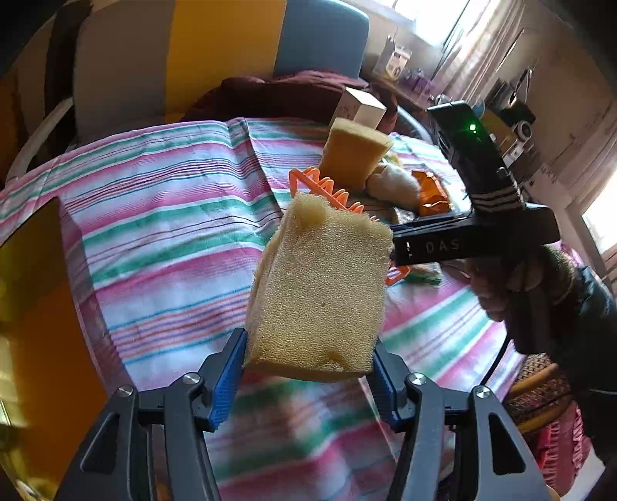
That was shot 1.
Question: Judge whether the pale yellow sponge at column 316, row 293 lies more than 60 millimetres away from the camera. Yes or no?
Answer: Yes.

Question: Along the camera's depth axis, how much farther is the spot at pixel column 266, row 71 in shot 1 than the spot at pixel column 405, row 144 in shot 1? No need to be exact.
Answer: 165 millimetres.

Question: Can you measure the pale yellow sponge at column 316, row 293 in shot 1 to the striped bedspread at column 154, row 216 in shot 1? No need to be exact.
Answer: 197 millimetres.

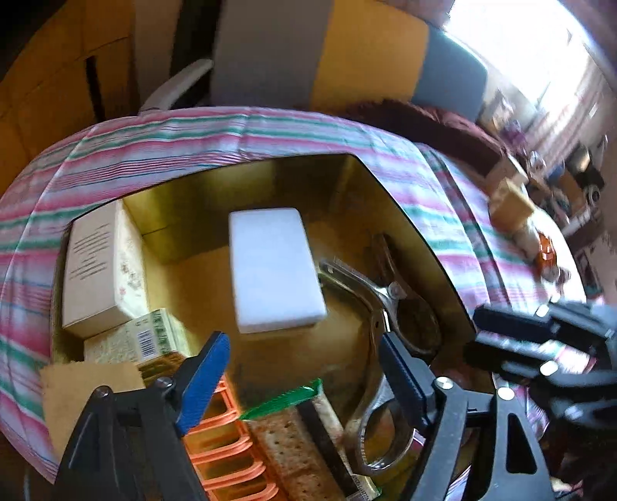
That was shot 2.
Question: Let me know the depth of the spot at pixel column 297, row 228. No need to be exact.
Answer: 186 millimetres.

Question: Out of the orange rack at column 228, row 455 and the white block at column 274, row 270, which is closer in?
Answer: The orange rack.

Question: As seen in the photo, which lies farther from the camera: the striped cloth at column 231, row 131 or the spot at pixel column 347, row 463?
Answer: The striped cloth at column 231, row 131.

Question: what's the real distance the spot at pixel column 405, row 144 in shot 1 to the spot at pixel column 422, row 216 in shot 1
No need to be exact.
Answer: 272 millimetres.

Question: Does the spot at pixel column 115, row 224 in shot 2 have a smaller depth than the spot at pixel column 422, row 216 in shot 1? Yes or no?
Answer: Yes.

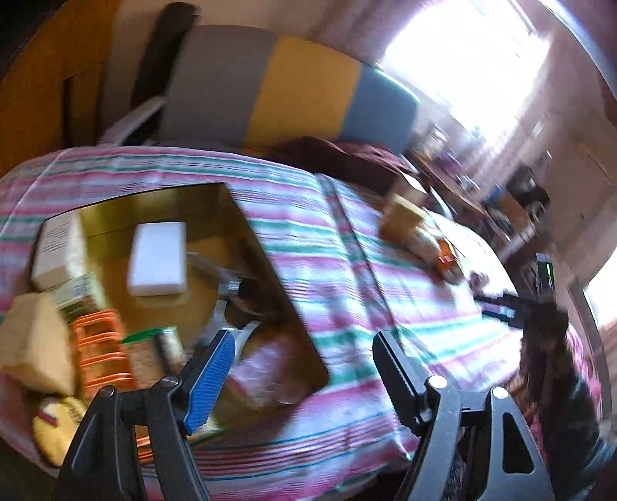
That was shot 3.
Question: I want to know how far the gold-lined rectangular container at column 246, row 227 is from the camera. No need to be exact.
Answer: 256 millimetres.

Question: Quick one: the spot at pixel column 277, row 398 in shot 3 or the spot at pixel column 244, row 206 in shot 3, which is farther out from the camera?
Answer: The spot at pixel column 244, row 206 in shot 3.

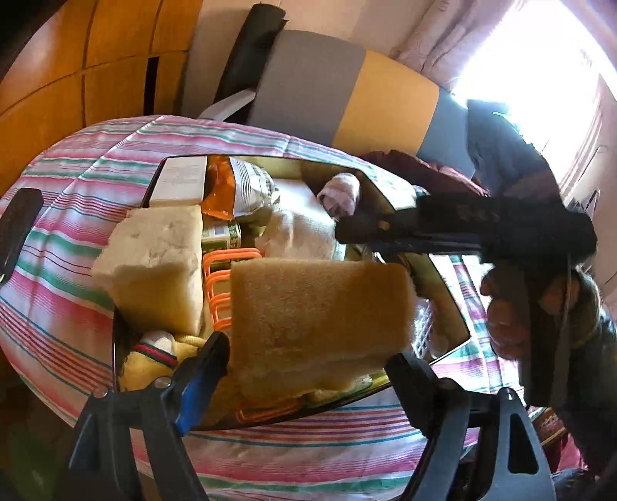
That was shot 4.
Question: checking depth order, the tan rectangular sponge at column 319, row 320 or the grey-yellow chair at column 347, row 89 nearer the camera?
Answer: The tan rectangular sponge.

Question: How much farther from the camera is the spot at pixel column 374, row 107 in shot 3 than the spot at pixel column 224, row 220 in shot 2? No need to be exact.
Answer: 646 millimetres.

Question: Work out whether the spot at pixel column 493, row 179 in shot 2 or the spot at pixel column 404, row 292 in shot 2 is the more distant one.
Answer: The spot at pixel column 493, row 179 in shot 2.

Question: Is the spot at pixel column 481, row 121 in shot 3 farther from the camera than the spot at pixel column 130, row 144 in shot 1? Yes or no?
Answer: Yes.

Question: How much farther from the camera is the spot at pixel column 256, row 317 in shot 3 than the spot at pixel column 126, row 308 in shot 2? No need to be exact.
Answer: 105 millimetres.

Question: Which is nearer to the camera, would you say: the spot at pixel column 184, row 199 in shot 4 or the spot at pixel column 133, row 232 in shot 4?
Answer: The spot at pixel column 133, row 232 in shot 4.

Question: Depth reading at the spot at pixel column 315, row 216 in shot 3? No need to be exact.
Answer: 392 millimetres.

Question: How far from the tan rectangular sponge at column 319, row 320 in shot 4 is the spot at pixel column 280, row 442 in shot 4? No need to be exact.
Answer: 116 millimetres.

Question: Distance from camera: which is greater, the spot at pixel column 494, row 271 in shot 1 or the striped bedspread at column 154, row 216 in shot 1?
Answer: The striped bedspread at column 154, row 216 in shot 1.

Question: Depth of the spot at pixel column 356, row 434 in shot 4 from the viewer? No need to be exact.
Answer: 150 millimetres.

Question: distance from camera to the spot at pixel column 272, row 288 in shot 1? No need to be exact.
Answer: 86 millimetres.

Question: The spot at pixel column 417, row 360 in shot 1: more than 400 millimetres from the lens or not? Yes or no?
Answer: No.

